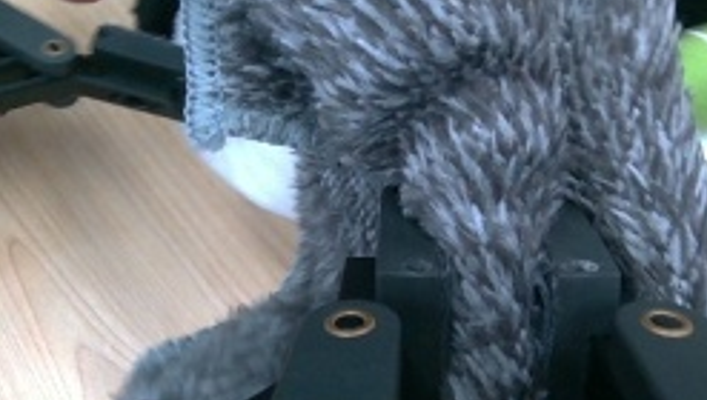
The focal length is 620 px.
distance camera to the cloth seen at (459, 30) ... 80 millimetres
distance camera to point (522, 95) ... 81 millimetres
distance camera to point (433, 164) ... 83 millimetres
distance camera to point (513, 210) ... 79 millimetres
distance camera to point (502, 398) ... 76 millimetres
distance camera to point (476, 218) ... 79 millimetres
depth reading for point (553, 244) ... 79 millimetres
